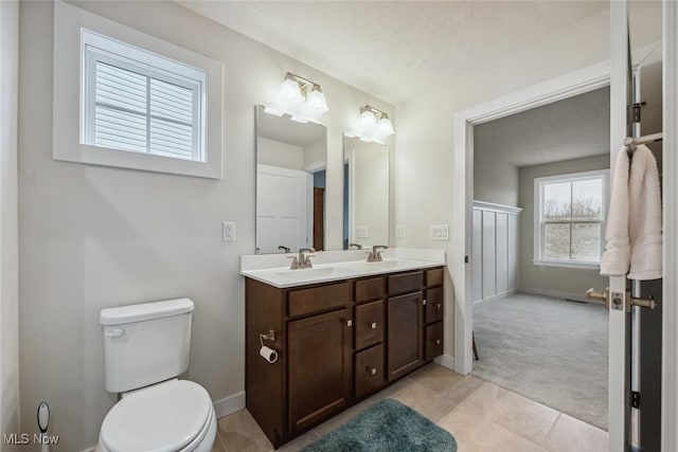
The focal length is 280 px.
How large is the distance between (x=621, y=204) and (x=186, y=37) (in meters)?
2.22

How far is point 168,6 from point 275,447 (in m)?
2.52

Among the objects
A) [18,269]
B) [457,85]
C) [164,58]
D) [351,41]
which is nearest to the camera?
[18,269]

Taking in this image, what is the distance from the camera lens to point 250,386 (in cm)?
180

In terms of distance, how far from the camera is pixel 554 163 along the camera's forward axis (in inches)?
196

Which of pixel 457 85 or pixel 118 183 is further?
pixel 457 85

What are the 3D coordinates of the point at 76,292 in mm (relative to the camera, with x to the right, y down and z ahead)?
(-1266, 322, 1354)

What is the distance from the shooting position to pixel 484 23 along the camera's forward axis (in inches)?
69.0

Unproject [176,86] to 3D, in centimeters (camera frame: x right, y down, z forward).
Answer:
(-100, -86, 172)

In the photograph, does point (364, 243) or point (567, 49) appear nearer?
point (567, 49)

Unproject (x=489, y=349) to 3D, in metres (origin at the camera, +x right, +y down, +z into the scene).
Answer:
(1.47, 1.21, 2.73)

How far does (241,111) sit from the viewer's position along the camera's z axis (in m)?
1.87

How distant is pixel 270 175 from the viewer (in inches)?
78.1

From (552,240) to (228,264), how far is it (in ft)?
18.4

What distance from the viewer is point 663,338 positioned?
26.6 inches

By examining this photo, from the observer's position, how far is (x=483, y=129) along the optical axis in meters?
3.46

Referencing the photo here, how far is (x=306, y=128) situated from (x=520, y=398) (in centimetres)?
247

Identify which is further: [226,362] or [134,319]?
[226,362]

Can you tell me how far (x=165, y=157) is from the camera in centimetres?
156

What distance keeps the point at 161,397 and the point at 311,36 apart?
2187mm

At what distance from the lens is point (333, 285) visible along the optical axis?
167 centimetres

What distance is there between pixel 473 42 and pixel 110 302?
107 inches

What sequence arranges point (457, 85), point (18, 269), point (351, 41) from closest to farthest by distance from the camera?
point (18, 269) → point (351, 41) → point (457, 85)
